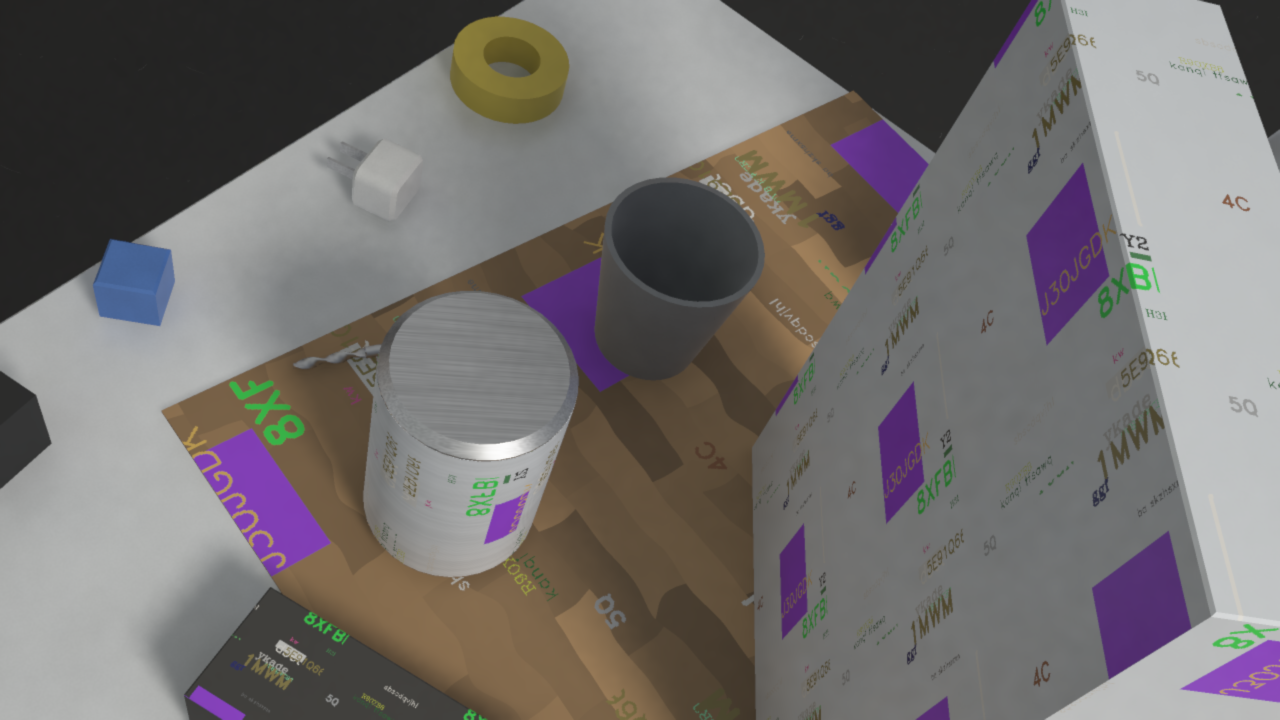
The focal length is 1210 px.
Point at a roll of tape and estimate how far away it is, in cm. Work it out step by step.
Pixel: (502, 89)
Endpoints: (452, 58), (565, 81)
Span in the image = sqrt((565 - 452)**2 + (81 - 58)**2) = 115 px
Actual span ~ 6.2 cm
Depth = focal length * actual span / span in the image = 1210 * 6.2 / 115 = 65.2 cm
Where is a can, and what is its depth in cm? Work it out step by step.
Pixel: (465, 430)
Endpoints: (371, 424), (560, 444)
Span in the image = sqrt((560 - 371)**2 + (444 - 424)**2) = 190 px
Actual span ~ 7.0 cm
Depth = focal length * actual span / span in the image = 1210 * 7.0 / 190 = 44.6 cm
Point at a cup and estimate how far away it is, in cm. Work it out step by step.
Pixel: (675, 260)
Endpoints: (671, 376), (690, 180)
Span in the image = sqrt((690 - 671)**2 + (376 - 180)**2) = 197 px
Actual span ~ 9.4 cm
Depth = focal length * actual span / span in the image = 1210 * 9.4 / 197 = 57.7 cm
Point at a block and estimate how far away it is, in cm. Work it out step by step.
Pixel: (134, 282)
Endpoints: (127, 320), (140, 244)
Span in the image = sqrt((140 - 127)**2 + (320 - 244)**2) = 77 px
Actual span ~ 3.4 cm
Depth = focal length * actual span / span in the image = 1210 * 3.4 / 77 = 53.4 cm
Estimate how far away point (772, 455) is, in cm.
54.6
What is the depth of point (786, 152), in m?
0.703
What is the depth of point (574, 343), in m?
0.592
